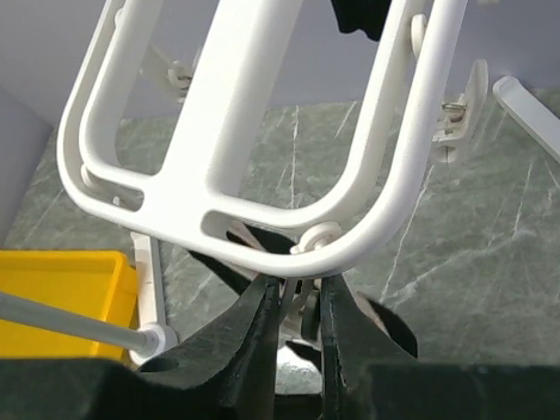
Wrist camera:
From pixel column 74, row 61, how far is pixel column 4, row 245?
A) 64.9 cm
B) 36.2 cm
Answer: B) 36.2 cm
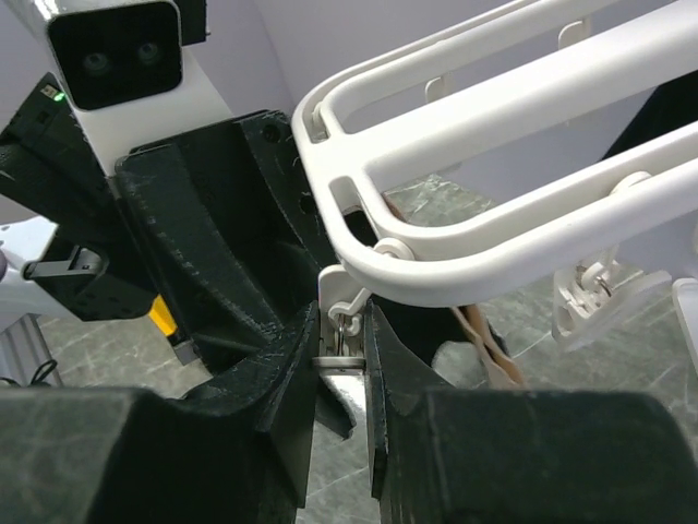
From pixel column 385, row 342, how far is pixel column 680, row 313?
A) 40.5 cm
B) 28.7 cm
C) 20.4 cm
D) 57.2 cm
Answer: D) 57.2 cm
